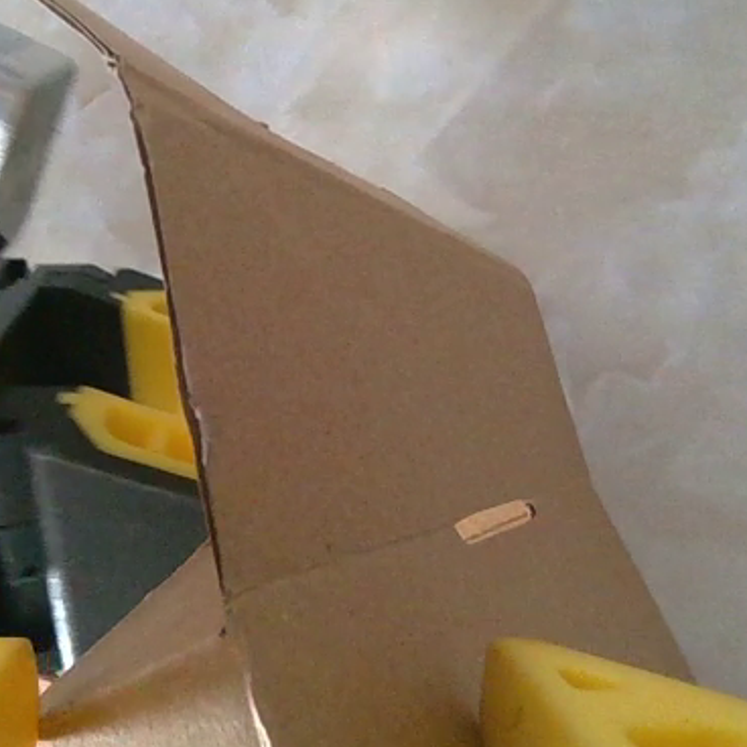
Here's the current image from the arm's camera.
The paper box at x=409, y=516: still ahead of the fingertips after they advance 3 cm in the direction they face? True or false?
false
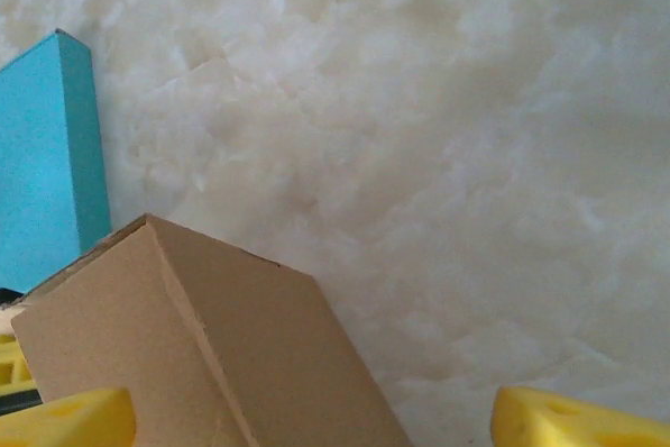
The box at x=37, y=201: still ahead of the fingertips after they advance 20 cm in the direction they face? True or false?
true
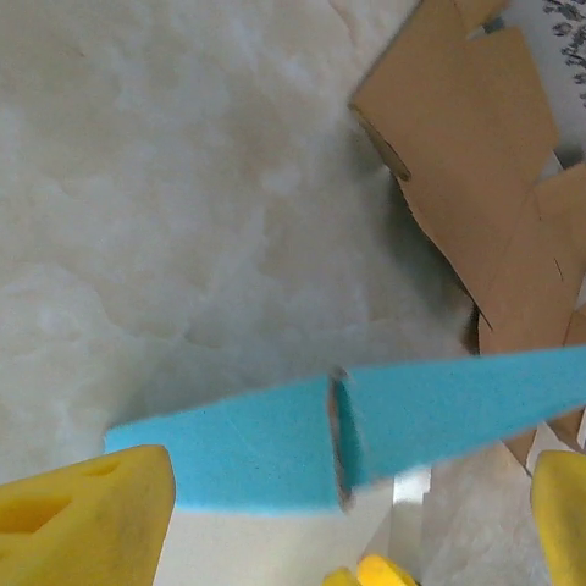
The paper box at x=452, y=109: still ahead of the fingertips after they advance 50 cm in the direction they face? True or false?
false
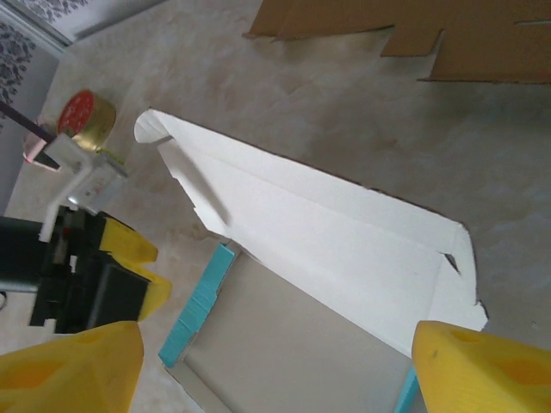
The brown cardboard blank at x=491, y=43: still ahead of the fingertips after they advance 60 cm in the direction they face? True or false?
false
